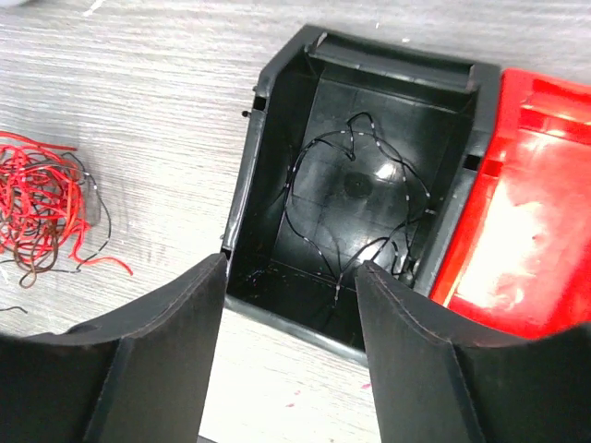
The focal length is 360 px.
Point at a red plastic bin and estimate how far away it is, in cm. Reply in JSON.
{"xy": [515, 268], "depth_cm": 24.1}
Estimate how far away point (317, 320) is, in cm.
22.2
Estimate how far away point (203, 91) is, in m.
0.28
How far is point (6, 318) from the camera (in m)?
0.40
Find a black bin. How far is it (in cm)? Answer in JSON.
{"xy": [389, 191], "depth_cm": 25.7}
